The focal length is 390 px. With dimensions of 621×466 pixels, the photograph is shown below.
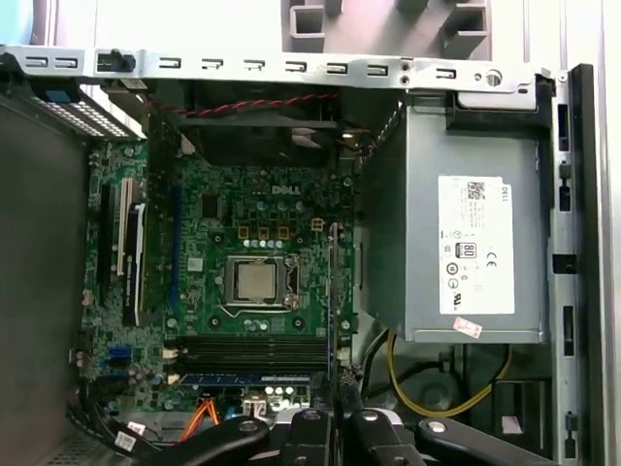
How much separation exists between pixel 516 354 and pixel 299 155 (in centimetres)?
21.1

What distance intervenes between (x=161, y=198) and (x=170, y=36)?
181mm

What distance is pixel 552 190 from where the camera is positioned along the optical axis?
211mm

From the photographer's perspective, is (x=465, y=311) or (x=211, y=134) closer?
(x=465, y=311)

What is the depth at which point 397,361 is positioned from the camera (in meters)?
0.362

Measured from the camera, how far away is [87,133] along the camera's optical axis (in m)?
0.336

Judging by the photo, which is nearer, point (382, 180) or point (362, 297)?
point (382, 180)

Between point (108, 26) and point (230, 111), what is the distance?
0.262 meters

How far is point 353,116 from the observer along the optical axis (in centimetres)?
25.7

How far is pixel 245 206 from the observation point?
356mm

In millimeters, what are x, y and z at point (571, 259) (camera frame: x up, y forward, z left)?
(-12, 209, -144)

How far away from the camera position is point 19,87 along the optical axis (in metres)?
0.243

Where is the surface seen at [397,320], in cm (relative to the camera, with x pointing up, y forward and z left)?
(-4.9, 23.0, -5.3)

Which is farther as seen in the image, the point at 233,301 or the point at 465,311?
the point at 233,301

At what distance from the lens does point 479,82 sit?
0.209 m

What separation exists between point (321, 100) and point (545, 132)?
0.422 feet

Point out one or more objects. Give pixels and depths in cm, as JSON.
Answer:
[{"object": "sockets", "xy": [252, 348], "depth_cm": 34.2}, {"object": "power supply", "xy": [466, 251], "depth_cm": 21.7}]

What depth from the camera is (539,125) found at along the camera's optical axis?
8.50 inches
